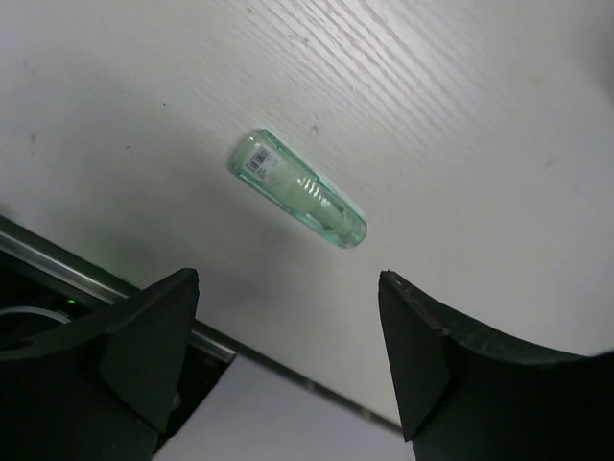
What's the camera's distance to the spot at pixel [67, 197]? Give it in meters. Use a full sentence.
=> The distance from the camera to the spot at pixel [67, 197] is 0.196m.
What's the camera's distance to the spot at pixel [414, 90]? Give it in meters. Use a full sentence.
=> The distance from the camera to the spot at pixel [414, 90] is 0.197m.
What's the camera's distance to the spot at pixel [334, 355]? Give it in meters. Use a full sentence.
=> The distance from the camera to the spot at pixel [334, 355] is 0.253m.
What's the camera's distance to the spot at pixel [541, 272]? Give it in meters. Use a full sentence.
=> The distance from the camera to the spot at pixel [541, 272] is 0.249m.
